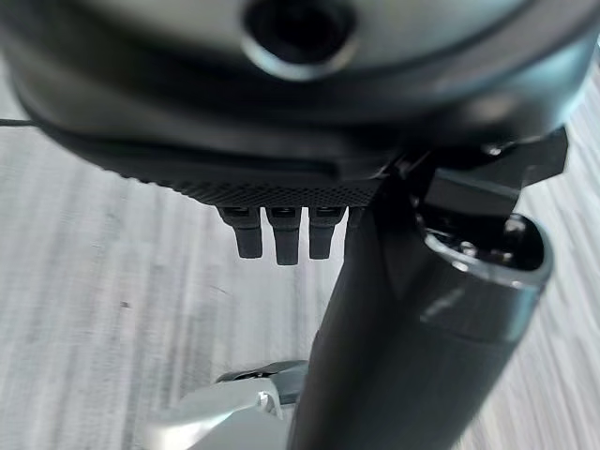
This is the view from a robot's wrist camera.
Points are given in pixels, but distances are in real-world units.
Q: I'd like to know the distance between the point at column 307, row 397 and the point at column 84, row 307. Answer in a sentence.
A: The estimated distance from the point at column 84, row 307 to the point at column 307, row 397 is 62.2 centimetres.
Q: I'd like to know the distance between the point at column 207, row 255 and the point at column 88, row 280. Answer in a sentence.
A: The estimated distance from the point at column 88, row 280 to the point at column 207, row 255 is 21.9 centimetres.
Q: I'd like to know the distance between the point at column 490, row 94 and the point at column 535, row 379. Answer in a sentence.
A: The estimated distance from the point at column 535, row 379 to the point at column 490, row 94 is 98.4 centimetres.
